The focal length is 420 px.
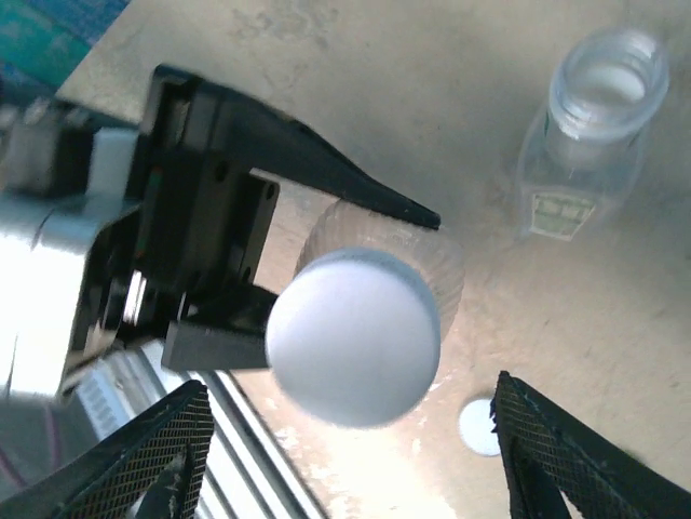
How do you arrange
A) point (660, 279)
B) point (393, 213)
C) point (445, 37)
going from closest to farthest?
1. point (393, 213)
2. point (660, 279)
3. point (445, 37)

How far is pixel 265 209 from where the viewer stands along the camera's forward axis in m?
0.189

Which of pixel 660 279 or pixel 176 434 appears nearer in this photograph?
pixel 176 434

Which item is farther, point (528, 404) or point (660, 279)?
point (660, 279)

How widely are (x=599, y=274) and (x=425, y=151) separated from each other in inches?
6.23

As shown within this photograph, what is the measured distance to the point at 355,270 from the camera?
9.2 centimetres

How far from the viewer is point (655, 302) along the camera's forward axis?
273 mm

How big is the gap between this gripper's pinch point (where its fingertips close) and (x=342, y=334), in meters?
0.016

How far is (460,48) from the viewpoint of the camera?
1.168ft

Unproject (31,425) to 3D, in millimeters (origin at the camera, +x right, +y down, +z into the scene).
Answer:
(-334, 179, 446)

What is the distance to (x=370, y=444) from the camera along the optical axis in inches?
12.57

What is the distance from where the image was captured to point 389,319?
91 mm

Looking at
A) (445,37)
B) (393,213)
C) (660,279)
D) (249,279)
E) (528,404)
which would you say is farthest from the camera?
(445,37)

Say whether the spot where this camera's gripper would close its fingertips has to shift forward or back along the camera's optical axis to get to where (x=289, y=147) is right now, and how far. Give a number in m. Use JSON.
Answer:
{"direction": "forward", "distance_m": 0.039}

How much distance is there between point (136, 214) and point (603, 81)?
178mm

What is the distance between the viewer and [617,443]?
266 millimetres

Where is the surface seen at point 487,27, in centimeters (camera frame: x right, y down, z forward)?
(11.9, -19.2, 35.1)

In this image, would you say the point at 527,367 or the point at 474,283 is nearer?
the point at 527,367

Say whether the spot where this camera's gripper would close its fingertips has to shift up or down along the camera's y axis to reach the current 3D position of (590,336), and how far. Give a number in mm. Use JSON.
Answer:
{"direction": "down", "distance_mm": 21}

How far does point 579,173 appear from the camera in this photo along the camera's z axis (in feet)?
0.674

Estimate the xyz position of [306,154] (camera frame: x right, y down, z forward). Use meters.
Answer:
(-0.013, -0.033, 0.135)

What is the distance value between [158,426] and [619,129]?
0.187m

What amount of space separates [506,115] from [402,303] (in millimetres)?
293

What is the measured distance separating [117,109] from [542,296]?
1.628 ft

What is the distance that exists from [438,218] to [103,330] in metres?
0.106

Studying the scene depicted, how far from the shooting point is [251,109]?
5.16 inches

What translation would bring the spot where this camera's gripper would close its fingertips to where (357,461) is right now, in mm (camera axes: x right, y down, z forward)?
(8, 122, 225)
